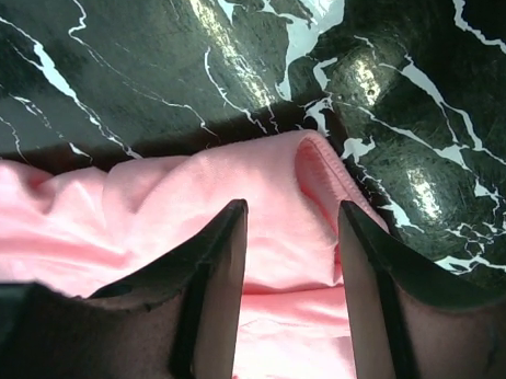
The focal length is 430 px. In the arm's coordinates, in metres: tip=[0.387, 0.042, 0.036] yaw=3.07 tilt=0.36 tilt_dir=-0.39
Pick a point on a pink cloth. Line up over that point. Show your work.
Pink cloth: pixel (75, 230)
Going straight down, the gripper lands at: (298, 193)
Gap right in the picture ≈ -0.145 m
Gap up in the picture ≈ -0.093 m
Picture right, in the arm's axes = (cos(yaw), sin(yaw)) = (cos(3.07), sin(3.07)) = (-0.997, 0.072)
Picture up, in the arm's axes = (-sin(yaw), cos(yaw)) = (-0.072, -0.997)
Move = gap right × picture right + gap up × picture up = -0.145 × (-0.997, 0.072) + (-0.093) × (-0.072, -0.997) = (0.151, 0.082) m
New position = tip + move = (0.387, 0.042) + (0.151, 0.082) = (0.538, 0.124) m
Length of the move = √(0.151² + 0.082²) = 0.172 m
Lined up before moving (within 0.02 m)? 0.172 ≥ 0.02, so no
